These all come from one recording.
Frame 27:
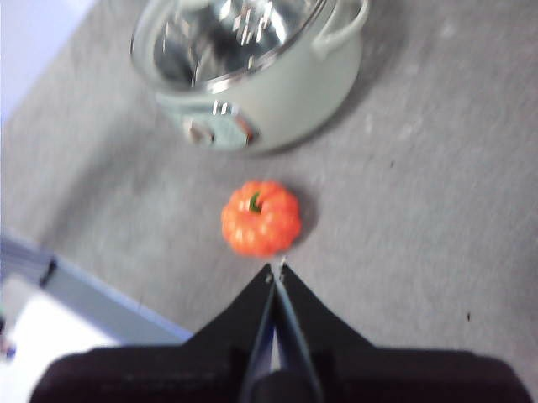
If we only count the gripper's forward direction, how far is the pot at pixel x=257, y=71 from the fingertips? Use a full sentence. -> Depth-wise, along the approach, the pot at pixel x=257, y=71 lies in front of the fingers by 24.3 cm.
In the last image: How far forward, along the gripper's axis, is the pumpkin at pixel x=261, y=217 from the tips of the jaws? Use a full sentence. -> The remaining forward travel before the fingers are even with the pumpkin at pixel x=261, y=217 is 22.9 cm.
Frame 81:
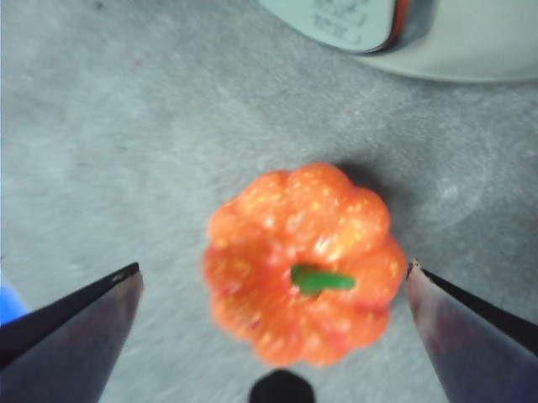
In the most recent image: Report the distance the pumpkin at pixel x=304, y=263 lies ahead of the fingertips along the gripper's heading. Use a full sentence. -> For the fingertips to be even with the pumpkin at pixel x=304, y=263, the arm must advance 0.8 cm.
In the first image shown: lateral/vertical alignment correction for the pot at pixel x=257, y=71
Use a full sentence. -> Getting the TCP in line with the pot at pixel x=257, y=71 takes 1.6 cm to the left and 5.7 cm up.
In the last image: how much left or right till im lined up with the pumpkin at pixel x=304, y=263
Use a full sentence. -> In the left-right direction, the pumpkin at pixel x=304, y=263 is displaced from the claw by 1.1 cm to the right.
